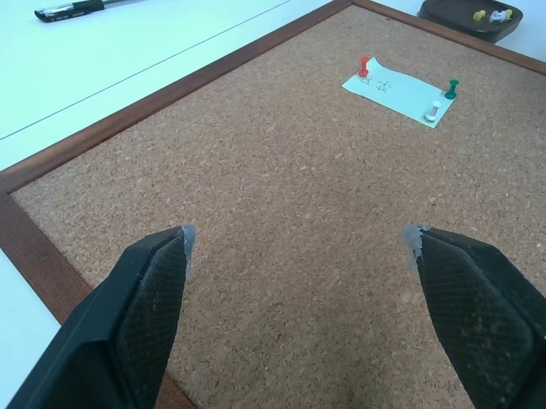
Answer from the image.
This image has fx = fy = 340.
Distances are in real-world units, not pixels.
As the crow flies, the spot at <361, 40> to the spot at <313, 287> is 26 centimeters.
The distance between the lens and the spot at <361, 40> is 31 centimeters.
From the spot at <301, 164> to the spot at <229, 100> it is 8 centimeters.
